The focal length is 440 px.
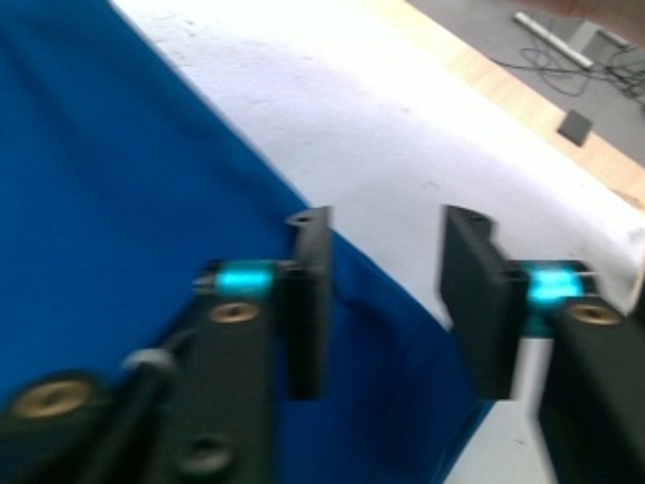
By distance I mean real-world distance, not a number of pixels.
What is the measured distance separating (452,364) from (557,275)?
0.057 meters

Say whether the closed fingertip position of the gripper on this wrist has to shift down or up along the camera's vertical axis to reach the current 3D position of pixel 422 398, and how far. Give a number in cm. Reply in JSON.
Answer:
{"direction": "down", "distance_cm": 4.3}

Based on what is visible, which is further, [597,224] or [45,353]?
[597,224]

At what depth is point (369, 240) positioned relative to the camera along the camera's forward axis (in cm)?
16.9

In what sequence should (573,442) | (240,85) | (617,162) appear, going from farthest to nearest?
(617,162), (240,85), (573,442)

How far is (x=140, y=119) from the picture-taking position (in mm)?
168

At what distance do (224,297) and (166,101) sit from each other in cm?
12.3

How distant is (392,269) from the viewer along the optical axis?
16.3 cm

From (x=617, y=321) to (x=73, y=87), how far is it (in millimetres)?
185

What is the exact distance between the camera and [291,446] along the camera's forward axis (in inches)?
4.57

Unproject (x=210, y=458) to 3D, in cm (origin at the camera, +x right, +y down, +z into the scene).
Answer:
(-1.2, 2.3, 4.7)

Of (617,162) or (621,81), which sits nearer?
(617,162)

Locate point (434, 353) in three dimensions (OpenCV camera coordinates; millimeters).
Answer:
(35, 35, 133)

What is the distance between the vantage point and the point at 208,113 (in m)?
0.175

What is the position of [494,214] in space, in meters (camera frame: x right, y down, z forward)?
(0.081, -0.013, 0.200)

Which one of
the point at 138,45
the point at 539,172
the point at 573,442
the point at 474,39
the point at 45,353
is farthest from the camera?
the point at 474,39

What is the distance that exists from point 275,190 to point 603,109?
2345 millimetres

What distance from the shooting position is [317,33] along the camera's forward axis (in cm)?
25.3

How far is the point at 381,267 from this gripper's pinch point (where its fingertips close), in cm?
5.3

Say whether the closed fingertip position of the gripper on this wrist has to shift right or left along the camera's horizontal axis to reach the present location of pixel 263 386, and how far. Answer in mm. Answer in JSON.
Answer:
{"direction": "left", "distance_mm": 24}

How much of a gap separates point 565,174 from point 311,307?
21.9 cm

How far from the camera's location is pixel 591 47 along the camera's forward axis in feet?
7.851

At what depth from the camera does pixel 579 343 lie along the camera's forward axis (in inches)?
2.47

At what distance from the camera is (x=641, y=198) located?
28.6 cm

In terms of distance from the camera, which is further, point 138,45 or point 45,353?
point 138,45

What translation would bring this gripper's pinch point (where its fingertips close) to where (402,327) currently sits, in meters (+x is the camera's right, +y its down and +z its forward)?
(0.010, 0.026, 0.032)

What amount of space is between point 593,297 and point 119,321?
0.108 meters
